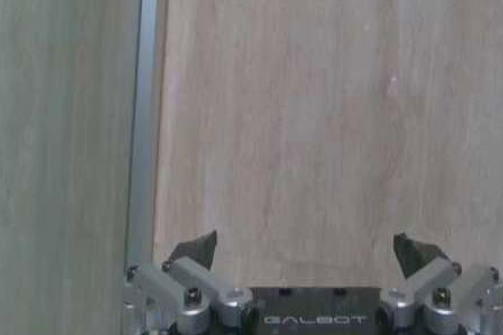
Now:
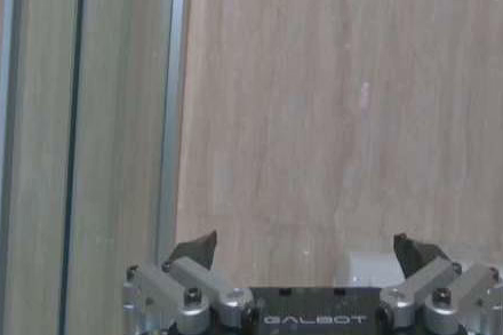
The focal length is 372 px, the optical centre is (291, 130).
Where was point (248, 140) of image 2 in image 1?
[254, 144]
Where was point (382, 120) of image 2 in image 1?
[440, 118]
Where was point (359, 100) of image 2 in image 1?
[409, 89]
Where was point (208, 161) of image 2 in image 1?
[198, 174]
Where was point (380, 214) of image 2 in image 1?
hidden
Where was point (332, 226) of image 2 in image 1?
[370, 266]
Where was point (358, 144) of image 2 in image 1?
[407, 151]
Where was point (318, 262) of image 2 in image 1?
hidden
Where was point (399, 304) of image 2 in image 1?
on the gripper
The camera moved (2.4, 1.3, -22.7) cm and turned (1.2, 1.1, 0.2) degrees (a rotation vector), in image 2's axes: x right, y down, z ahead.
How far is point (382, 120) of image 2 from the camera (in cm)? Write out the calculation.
In image 1: (440, 118)
Lens distortion: small
With the camera's turn undone = (440, 118) rotated by (-1.2, -1.1, -0.2) degrees = (432, 125)
Shift in x = 432 - 382 = 50 px
Pixels from centre = 432 - 291 = 141 px
Depth = (focal length · move right - pixels from centre · move ahead) / shift = (372 · 2.4 - 141 · (-22.7)) / 50 = (892.8 - (-3200.7)) / 50 = 4093.5 / 50 = 81.9 cm
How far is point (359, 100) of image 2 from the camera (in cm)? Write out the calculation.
In image 1: (409, 89)
Lens distortion: small, but non-square pixels can throw off triangulation
Estimated depth ≈ 80.6 cm
